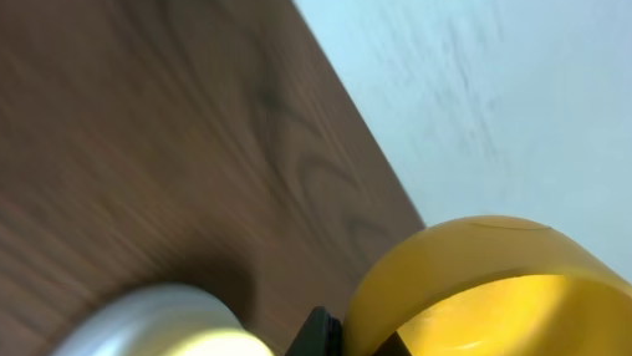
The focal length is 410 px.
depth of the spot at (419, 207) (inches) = 23
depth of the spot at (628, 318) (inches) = 4
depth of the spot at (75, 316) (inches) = 11
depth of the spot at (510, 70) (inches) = 13
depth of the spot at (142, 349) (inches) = 10
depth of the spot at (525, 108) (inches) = 14
